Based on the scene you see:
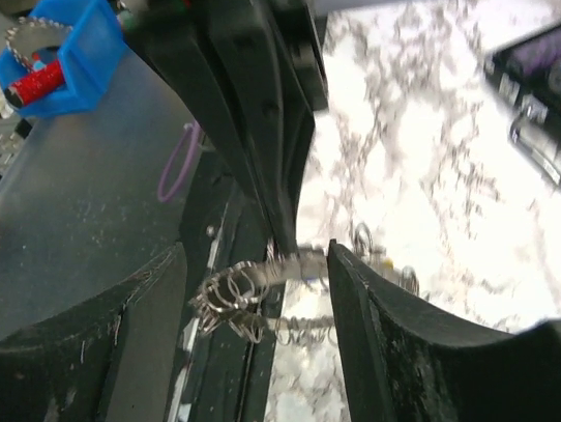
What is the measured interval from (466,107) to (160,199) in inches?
16.62

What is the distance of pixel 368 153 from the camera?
0.516 metres

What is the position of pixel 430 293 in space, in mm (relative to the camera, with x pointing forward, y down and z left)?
(406, 82, -148)

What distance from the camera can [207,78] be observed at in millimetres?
161

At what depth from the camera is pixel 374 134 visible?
1.742 feet

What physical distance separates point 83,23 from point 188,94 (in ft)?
2.171

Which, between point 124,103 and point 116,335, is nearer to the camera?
point 116,335

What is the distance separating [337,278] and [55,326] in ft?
0.259

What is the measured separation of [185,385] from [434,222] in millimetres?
313

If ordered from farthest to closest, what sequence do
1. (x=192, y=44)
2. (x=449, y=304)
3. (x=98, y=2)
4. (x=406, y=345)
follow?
(x=98, y=2) > (x=449, y=304) > (x=192, y=44) > (x=406, y=345)

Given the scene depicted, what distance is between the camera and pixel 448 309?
39.3 cm

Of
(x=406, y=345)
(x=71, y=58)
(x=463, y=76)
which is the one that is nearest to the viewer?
(x=406, y=345)

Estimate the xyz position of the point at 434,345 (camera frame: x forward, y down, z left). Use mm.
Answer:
(56, 18, -21)

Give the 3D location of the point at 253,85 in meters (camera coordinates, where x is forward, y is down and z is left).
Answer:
(0.164, -0.051, 0.011)

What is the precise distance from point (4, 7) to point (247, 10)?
2919mm

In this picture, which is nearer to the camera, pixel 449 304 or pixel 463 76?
pixel 449 304

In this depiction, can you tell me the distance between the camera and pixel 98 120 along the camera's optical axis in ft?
2.307

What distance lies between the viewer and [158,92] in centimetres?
70.0

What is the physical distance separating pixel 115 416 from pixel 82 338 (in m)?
0.022

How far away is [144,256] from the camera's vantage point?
1.703 ft

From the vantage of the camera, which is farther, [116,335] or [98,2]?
[98,2]

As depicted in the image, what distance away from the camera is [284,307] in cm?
43.8

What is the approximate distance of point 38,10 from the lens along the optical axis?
77.2 cm
